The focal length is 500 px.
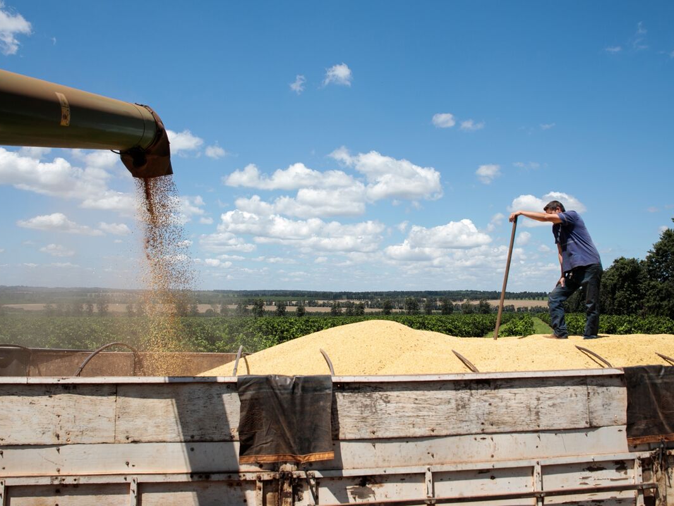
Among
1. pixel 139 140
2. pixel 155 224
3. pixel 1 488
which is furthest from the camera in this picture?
pixel 155 224

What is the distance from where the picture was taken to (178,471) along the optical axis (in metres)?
3.24

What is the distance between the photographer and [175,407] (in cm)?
328

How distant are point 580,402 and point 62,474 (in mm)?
3561

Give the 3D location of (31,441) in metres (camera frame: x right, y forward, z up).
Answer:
(-1.98, 3.27, -1.22)

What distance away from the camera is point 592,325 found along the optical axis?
5.62 m

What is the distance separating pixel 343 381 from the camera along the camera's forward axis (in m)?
3.32

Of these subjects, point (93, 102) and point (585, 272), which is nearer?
point (93, 102)

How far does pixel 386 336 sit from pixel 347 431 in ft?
6.73

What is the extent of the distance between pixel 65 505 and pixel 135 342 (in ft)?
33.1

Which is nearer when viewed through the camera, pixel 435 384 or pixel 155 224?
pixel 435 384

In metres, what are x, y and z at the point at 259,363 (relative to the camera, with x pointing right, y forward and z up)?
(-0.82, 5.30, -1.17)

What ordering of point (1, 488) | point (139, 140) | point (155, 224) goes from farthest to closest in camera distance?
point (155, 224)
point (139, 140)
point (1, 488)

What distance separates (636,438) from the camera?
3.58 meters

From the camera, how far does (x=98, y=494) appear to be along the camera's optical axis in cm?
323

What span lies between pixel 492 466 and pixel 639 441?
1174 millimetres

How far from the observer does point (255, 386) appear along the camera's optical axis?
3.29 metres

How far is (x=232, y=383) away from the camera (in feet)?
10.8

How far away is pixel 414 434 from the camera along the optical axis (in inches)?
132

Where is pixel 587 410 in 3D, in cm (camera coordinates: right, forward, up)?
(182, 355, -114)

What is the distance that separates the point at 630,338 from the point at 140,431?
4.85 m

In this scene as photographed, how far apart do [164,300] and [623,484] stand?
5443 millimetres
